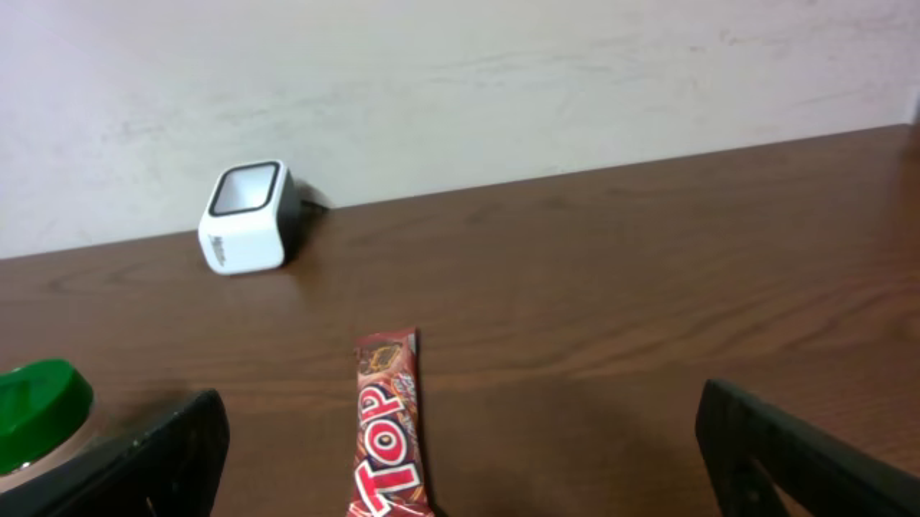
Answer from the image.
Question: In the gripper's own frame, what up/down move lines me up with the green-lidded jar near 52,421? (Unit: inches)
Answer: Move the gripper 4.3 in down.

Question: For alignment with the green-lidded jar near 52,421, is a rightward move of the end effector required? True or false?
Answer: false

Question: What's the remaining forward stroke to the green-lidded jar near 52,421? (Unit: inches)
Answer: It's 4.4 in.

